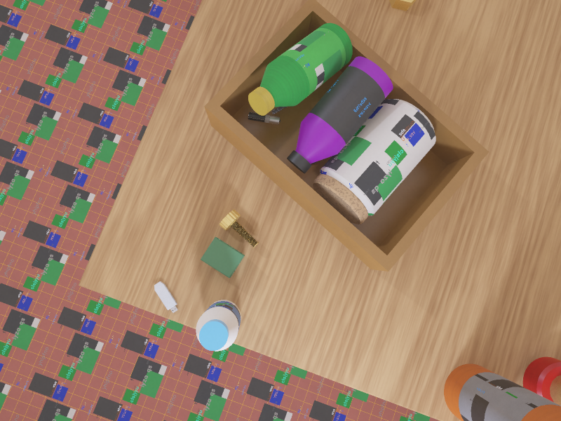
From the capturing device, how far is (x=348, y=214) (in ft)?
1.665

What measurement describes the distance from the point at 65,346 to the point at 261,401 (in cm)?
71.3

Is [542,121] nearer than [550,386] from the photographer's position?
No

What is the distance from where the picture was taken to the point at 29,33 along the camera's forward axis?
151.1 centimetres

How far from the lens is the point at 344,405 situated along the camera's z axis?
142.6 cm

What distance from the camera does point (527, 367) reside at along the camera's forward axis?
54.5cm

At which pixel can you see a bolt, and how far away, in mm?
[237,226], 529 mm

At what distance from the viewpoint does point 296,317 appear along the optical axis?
0.540m

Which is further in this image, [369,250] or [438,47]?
[438,47]

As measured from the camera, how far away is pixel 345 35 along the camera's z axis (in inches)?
19.60

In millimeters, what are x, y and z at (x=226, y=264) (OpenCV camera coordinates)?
(-68, 68, 507)

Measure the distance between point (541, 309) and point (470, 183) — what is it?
20.1cm

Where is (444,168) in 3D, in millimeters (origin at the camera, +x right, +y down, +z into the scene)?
(235, -60, 571)

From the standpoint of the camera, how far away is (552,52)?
60.4cm

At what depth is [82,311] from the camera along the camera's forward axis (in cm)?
141.1

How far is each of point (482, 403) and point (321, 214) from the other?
28.3 centimetres

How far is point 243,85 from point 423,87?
270 mm

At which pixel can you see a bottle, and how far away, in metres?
(302,69), 0.462 metres

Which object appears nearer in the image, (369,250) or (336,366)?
(369,250)

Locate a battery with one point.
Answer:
[264,118]
